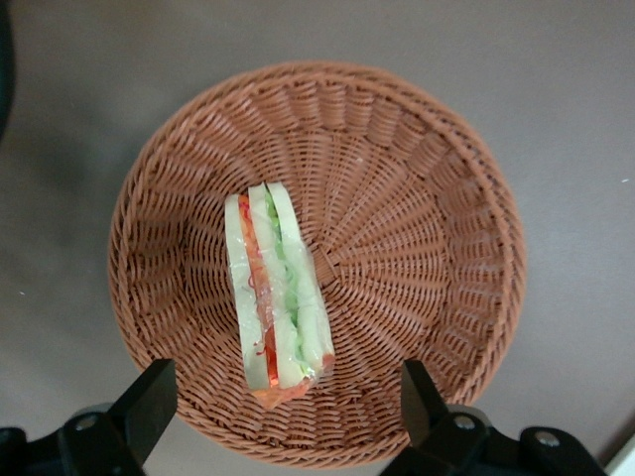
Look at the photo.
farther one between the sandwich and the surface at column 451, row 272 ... surface at column 451, row 272
